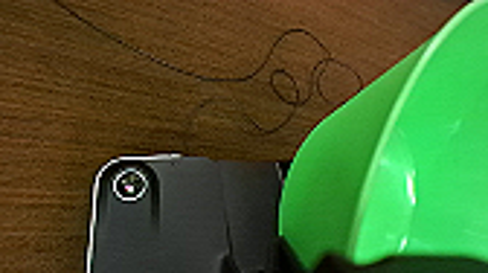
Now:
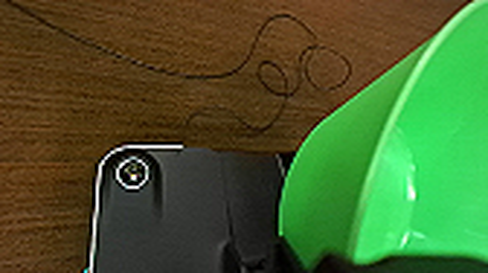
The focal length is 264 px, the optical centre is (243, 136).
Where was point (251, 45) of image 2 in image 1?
[266, 54]
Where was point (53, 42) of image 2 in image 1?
[81, 33]
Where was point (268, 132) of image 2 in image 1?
[274, 136]
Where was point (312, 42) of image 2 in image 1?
[325, 57]
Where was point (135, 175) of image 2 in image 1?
moved
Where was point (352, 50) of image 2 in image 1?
[365, 69]
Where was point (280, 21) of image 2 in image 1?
[295, 35]
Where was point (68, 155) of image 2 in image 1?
[81, 139]
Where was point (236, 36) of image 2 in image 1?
[252, 45]
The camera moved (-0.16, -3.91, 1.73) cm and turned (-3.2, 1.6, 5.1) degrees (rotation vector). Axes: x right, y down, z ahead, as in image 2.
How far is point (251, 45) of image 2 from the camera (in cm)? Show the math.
Match in image 1: (266, 54)
Lens distortion: small
Without the rotation = (266, 54) rotated by (3.2, -1.6, -5.1) degrees = (251, 36)
Parallax in y = 36 - 45 = -9 px, too small to triangulate
Depth ~ 107.5 cm
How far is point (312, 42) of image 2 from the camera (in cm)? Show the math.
Match in image 1: (325, 57)
Lens distortion: small
Without the rotation = (325, 57) rotated by (3.2, -1.6, -5.1) degrees = (310, 35)
Parallax in y = 35 - 42 = -7 px, too small to triangulate
Depth ~ 126.3 cm
